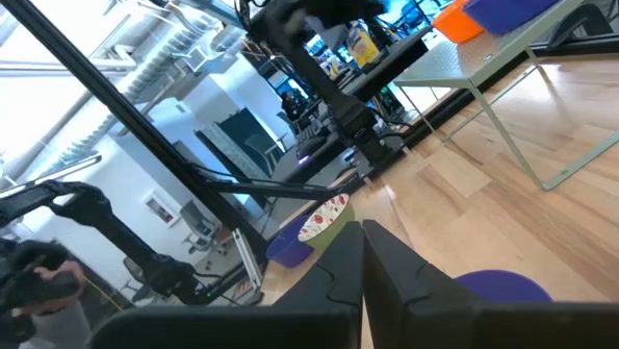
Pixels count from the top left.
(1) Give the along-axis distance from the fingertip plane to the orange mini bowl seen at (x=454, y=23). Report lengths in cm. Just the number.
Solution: 40.7
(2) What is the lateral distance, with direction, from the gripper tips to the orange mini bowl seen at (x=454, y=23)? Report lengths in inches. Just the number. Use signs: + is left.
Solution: -6.2
